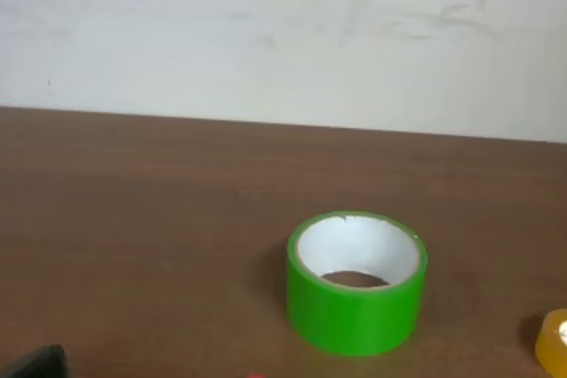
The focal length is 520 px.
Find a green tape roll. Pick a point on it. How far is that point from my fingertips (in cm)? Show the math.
Where the fingertips would meet: at (324, 371), depth ≈ 9.5 cm
Green tape roll: at (353, 319), depth ≈ 30.3 cm
Forward = object depth − fingertip depth = 30.3 − 9.5 = 20.8 cm
Right of the fingertips ≈ 1.6 cm
Down from the fingertips ≈ 4.6 cm
Distance = √(forward² + right² + down²) = √(20.8² + 1.6² + 4.6²) = 21.4 cm
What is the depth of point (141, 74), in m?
0.61
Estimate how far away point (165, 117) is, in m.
0.63
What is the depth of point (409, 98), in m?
0.61
